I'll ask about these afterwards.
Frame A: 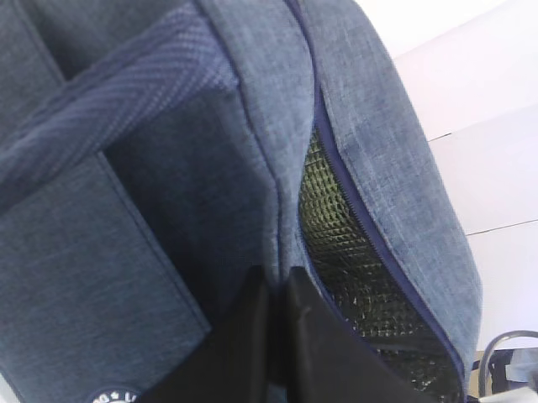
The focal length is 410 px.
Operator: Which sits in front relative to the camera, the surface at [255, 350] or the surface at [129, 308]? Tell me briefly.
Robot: The surface at [255, 350], it seems.
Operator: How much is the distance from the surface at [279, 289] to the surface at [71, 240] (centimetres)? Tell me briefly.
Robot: It comes to 5.6 centimeters.
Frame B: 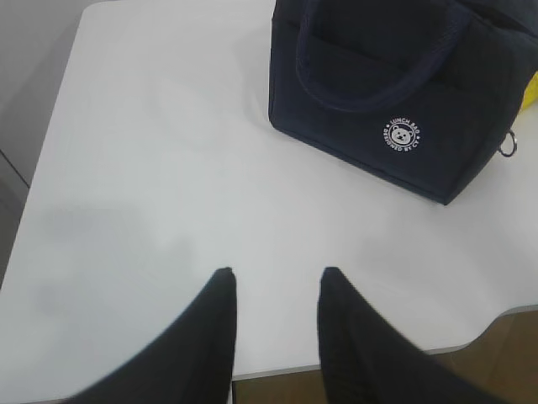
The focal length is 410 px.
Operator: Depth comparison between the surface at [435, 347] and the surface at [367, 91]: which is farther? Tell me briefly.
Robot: It would be the surface at [367, 91].
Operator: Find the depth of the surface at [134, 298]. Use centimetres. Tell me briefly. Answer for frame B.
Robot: It's 35.1 centimeters away.
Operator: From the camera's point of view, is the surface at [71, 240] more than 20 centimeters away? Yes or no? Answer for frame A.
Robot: No
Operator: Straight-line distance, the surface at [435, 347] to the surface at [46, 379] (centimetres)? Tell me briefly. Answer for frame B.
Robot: Around 29.7 centimeters.
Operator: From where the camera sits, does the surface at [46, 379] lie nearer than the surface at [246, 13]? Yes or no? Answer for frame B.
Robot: Yes
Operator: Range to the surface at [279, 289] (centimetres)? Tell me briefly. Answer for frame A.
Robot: Approximately 10.2 centimeters.
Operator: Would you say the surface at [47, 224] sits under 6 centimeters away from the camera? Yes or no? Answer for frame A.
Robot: No
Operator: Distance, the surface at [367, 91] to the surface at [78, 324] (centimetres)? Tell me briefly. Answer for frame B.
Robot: Somewhere around 31.8 centimeters.
